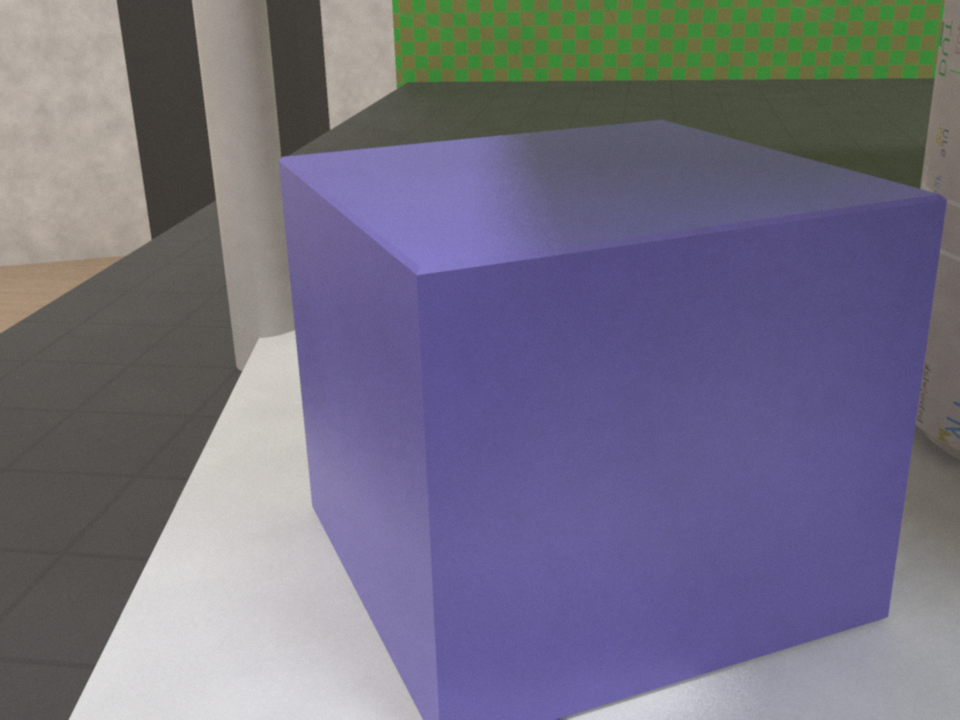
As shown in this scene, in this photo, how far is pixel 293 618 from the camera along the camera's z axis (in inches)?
7.99

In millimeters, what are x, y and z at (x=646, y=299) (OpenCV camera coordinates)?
(24, -9, 152)

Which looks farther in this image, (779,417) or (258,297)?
(258,297)

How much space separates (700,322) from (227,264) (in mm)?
218

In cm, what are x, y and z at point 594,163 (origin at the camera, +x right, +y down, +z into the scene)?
(2.1, -3.7, 19.7)

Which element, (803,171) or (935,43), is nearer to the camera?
(803,171)

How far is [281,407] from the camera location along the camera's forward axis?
295mm

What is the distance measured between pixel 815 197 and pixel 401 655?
103 mm

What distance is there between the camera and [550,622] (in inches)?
6.54

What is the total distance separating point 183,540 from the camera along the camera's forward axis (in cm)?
23.0

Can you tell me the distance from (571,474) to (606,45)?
3.018 ft

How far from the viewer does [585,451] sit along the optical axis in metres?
0.157

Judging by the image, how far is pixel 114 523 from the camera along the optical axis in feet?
0.863

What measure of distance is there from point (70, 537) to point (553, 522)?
14.9 centimetres

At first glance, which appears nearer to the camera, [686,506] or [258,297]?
[686,506]

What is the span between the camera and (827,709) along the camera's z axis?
17.5cm

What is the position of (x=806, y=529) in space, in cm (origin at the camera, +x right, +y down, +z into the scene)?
(5.6, 2.9, 18.1)

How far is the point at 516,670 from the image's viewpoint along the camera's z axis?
0.547 ft

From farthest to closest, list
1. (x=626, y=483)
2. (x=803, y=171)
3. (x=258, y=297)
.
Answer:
(x=258, y=297) > (x=803, y=171) > (x=626, y=483)

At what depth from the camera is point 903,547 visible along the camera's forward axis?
220 millimetres

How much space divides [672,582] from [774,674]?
0.096 feet

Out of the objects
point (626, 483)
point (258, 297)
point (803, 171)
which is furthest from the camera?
point (258, 297)

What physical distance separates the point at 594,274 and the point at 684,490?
0.136ft
